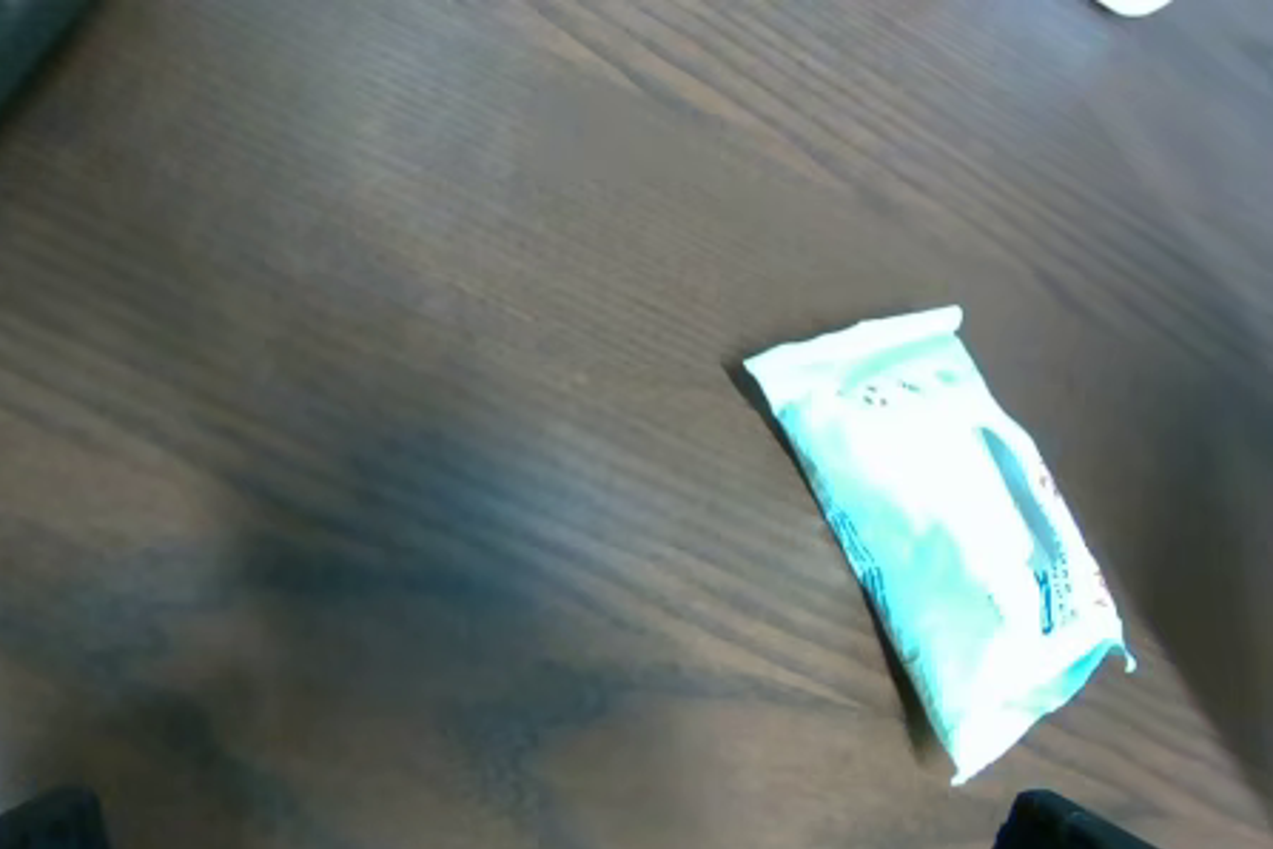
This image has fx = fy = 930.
<question>How wide is the white wipes pack from the gripper's point of view?</question>
<answer>6.0 cm</answer>
<question>Longest visible extent of the white wipes pack?</question>
<answer>11.9 cm</answer>
